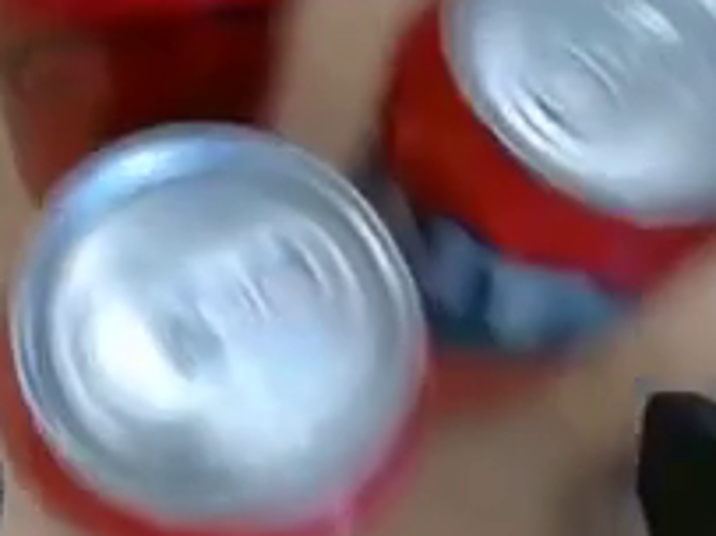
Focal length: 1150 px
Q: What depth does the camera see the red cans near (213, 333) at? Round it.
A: 15 centimetres.
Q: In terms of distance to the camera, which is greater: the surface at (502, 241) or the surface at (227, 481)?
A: The surface at (502, 241).
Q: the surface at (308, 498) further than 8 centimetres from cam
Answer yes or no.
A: Yes.
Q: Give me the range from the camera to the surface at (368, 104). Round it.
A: 31 centimetres.
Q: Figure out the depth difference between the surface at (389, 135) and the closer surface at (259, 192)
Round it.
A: 4 centimetres.
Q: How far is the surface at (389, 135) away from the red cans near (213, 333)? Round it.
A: 6 centimetres.
